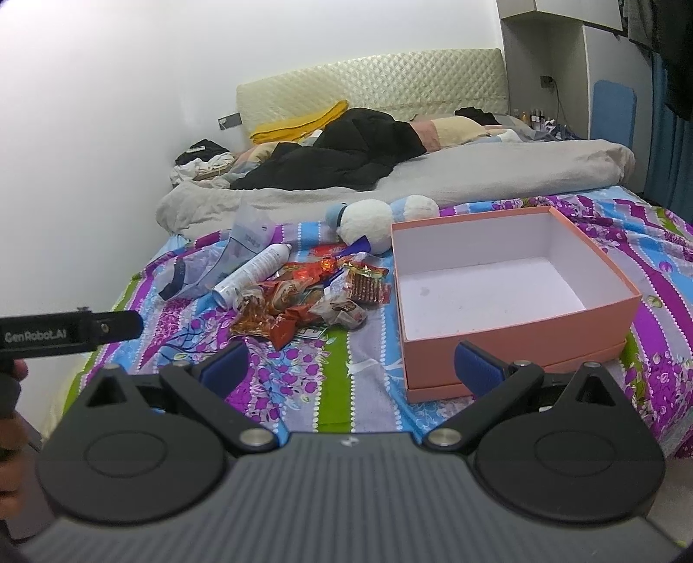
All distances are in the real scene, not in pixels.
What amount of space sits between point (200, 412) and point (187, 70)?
8.413 feet

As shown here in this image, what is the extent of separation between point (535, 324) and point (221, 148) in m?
2.246

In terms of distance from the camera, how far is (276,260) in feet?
2.412

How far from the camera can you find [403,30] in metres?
1.674

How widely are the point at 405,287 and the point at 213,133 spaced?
2095mm

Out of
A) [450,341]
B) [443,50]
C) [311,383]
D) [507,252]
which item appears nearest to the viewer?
[450,341]

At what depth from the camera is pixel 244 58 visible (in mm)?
1785

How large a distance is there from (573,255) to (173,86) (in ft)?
8.231

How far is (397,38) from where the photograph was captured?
1708mm

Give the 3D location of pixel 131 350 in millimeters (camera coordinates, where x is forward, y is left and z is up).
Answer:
(560, 474, -175)

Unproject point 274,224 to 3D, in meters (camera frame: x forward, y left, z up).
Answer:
(0.812, 0.200, 0.115)

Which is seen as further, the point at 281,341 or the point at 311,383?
the point at 281,341

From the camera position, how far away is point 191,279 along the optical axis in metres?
0.702

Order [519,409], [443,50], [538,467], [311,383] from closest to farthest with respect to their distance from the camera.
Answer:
[538,467], [519,409], [311,383], [443,50]

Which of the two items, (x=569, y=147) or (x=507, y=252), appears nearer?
(x=507, y=252)

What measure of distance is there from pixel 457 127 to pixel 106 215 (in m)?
1.710

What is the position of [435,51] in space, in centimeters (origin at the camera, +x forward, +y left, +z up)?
(167.0, -53.7, 139.4)

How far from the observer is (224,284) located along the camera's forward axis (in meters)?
0.645

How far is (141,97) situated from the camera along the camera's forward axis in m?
1.470

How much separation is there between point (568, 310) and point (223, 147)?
2.234 m

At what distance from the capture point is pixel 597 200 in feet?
2.258

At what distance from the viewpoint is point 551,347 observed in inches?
13.18
